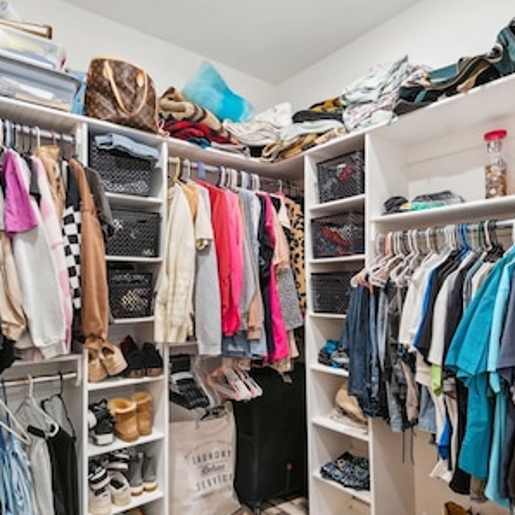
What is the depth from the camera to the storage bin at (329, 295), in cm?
215.0
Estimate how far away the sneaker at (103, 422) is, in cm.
180.6
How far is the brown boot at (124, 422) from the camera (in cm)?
185.9
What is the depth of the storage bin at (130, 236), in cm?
186.0
